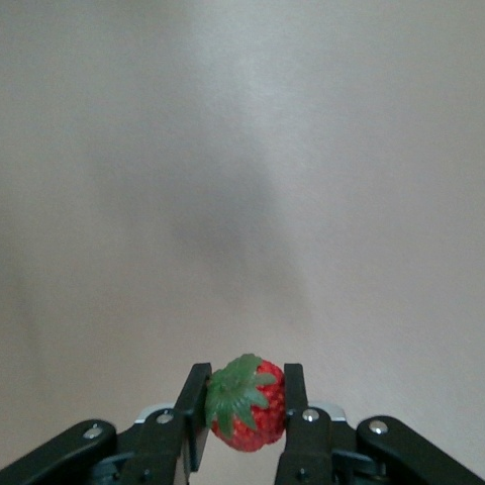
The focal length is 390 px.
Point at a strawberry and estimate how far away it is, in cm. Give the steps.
Position in the image: (246, 402)
Edges: (245, 354), (245, 452)
Span in the image = 452 - 354 = 98 px
Actual span ≈ 3.4 cm
Depth = focal length · actual span / span in the image = 390 · 3.4 / 98 = 13.5 cm
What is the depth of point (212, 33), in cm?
30.7
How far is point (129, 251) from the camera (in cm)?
28.5
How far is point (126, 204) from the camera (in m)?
0.29
